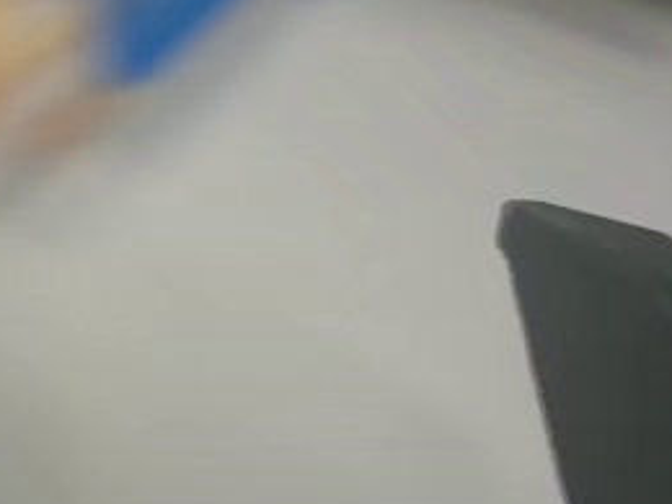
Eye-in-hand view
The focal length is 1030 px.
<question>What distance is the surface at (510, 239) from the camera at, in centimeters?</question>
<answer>10.5 cm.</answer>
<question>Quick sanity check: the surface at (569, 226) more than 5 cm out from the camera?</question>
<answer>Yes.</answer>
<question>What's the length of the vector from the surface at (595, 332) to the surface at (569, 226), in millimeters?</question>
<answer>11 mm.</answer>
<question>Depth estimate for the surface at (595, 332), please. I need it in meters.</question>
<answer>0.089 m.</answer>
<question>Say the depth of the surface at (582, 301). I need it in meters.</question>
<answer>0.091 m.</answer>
